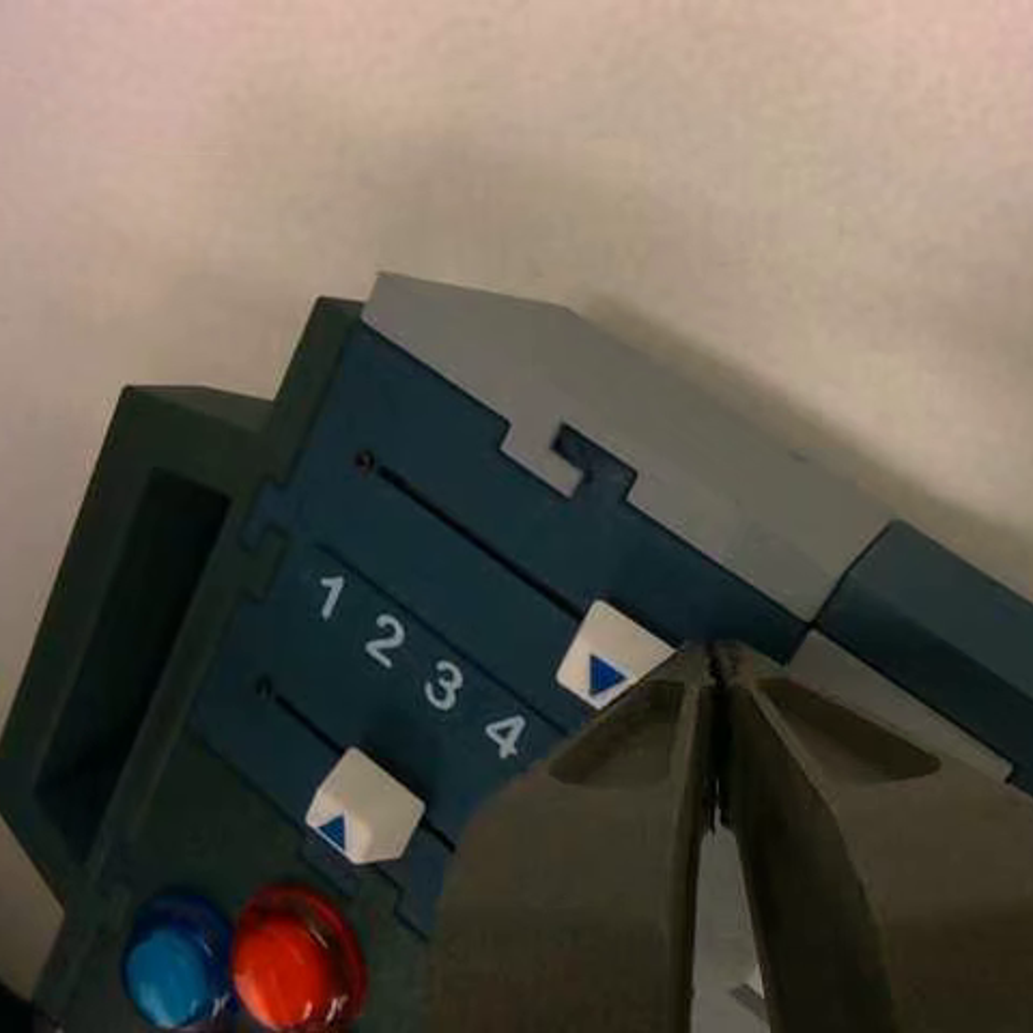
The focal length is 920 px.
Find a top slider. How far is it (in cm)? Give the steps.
Pixel: (610, 657)
Opposite edges: (582, 701), (636, 623)
Size in the image = √((636 - 582)² + (701 - 623)²) = 95 px
True size ≈ 1.5 cm
Distance = focal length × true size / size in the image = 920 × 1.5 / 95 = 14.5 cm
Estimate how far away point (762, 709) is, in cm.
10.7
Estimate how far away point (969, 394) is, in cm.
21.3
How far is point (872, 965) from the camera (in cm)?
6.9
